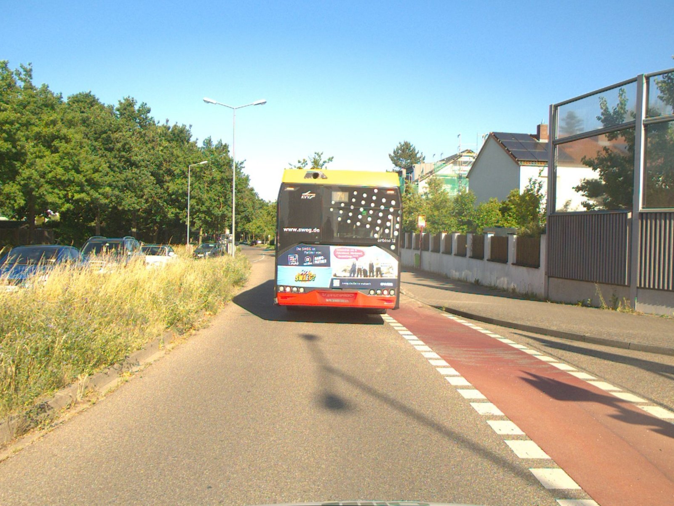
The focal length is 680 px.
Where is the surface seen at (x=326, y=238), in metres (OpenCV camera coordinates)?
(-0.21, -0.27, 13.28)

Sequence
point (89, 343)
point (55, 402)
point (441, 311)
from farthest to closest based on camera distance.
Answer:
point (441, 311), point (89, 343), point (55, 402)

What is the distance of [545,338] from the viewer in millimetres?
13016

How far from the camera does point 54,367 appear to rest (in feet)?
21.3

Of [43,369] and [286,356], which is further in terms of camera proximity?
[286,356]

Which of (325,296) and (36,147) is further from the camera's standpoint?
(36,147)

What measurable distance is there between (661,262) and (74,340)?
13460 mm

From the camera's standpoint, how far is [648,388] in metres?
8.17

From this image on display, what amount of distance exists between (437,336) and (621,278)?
22.2ft

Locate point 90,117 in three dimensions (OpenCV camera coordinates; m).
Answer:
(-22.28, -11.64, 61.58)

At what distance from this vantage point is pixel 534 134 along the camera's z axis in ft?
141

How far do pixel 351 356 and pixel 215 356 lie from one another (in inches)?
76.1

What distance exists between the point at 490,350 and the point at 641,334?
3682mm

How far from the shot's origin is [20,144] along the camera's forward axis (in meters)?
37.2

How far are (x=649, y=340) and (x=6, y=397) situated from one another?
10.5m

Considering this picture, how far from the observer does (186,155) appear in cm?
6989

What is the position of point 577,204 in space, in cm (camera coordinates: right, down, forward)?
(676, -129, 1909)

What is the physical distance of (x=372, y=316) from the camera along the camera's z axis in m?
16.0

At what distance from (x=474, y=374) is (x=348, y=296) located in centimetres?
493

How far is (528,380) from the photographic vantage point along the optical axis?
833cm

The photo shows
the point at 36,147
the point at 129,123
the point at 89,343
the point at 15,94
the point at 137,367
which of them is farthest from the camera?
the point at 129,123

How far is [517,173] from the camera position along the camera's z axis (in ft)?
126

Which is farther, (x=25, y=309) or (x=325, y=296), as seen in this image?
(x=325, y=296)
